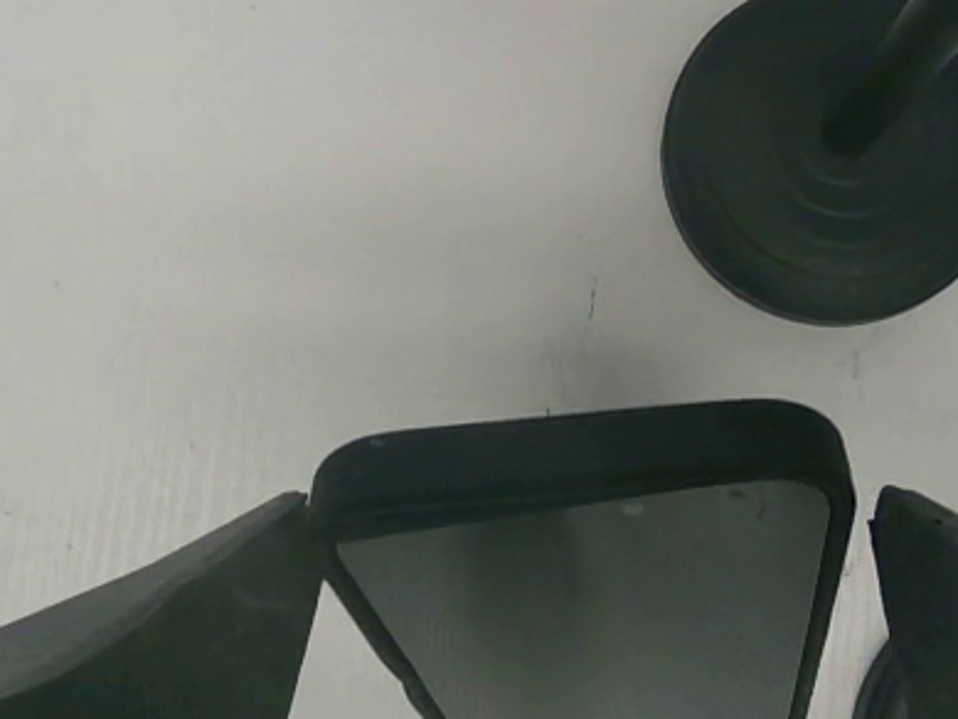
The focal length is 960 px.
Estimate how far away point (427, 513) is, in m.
0.127
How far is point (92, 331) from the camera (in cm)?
31.3
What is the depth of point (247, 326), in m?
0.313
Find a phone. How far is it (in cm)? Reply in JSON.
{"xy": [592, 611], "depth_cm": 15.4}
